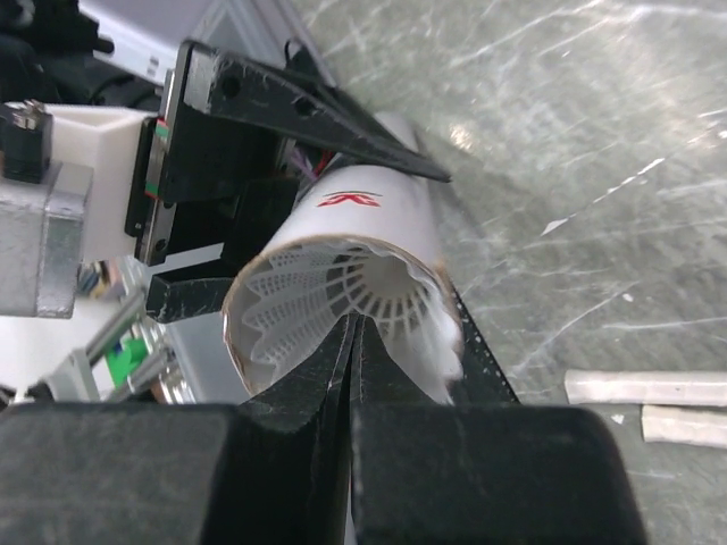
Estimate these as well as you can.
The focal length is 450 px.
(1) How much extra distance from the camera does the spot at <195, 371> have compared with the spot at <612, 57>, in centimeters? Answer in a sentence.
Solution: My estimate is 36.9 centimeters.
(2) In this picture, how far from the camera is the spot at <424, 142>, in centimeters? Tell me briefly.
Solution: Maybe 47.7 centimeters.
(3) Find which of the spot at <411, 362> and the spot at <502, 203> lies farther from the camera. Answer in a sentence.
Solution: The more distant is the spot at <502, 203>.
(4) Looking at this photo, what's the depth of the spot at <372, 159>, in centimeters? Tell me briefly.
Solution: Around 19.9 centimeters.
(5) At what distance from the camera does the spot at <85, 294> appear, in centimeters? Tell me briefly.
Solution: Roughly 209.3 centimeters from the viewpoint.
